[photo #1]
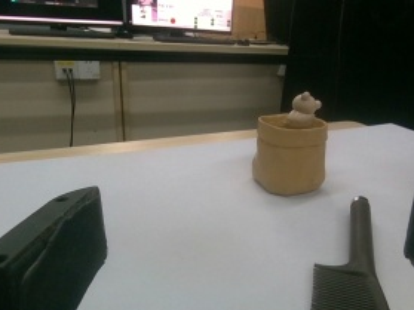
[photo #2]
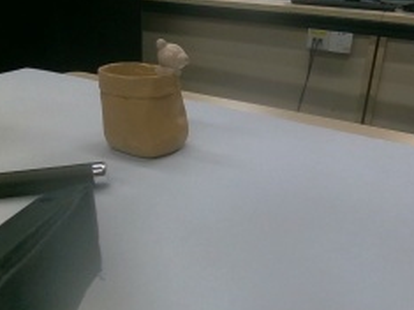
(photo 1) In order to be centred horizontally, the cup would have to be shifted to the left.
